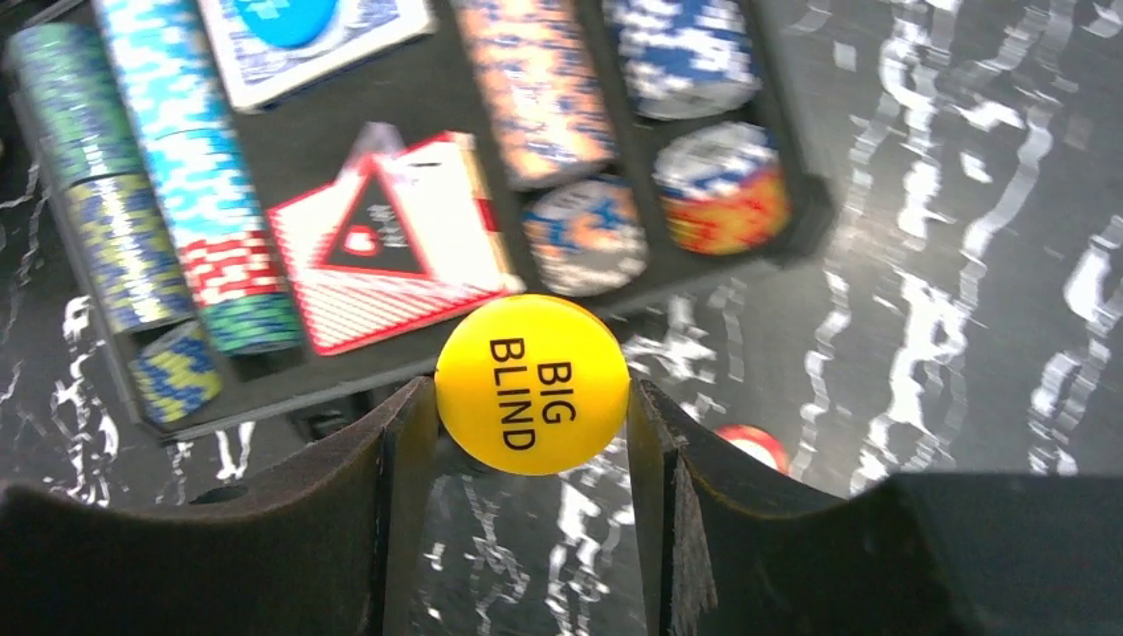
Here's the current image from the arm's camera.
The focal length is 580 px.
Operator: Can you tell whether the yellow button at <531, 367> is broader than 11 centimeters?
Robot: No.
